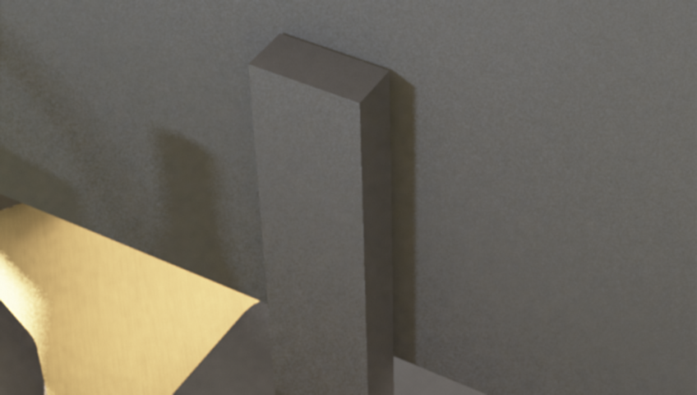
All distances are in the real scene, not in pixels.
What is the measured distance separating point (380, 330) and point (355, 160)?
0.12 metres

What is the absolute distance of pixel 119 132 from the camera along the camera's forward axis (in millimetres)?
883

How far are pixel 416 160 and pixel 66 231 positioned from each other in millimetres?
378

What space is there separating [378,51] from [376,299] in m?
0.13

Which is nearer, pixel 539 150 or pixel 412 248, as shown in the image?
pixel 539 150

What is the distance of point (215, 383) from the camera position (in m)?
0.99

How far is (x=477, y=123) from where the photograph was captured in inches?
29.48

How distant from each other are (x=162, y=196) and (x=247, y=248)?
0.05m

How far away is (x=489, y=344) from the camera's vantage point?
831 millimetres

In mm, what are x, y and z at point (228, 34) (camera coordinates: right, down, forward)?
(-53, -73, 797)

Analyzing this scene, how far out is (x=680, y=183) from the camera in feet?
2.33

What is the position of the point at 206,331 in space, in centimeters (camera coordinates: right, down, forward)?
(-8.2, 7.7, 103.2)

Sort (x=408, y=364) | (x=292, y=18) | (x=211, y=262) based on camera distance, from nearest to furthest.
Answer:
(x=292, y=18) < (x=211, y=262) < (x=408, y=364)

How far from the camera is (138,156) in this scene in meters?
0.89

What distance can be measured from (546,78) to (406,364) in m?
0.32

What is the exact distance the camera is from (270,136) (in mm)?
782

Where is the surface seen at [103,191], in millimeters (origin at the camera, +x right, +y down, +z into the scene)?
(-127, -3, 920)

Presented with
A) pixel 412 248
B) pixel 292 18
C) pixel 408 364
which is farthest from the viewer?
pixel 408 364

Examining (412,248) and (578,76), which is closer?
(578,76)

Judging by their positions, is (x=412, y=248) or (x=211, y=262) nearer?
(x=412, y=248)

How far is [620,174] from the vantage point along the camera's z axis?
0.72m

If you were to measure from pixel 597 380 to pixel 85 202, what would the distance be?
0.960 feet

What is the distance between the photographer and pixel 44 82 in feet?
2.92
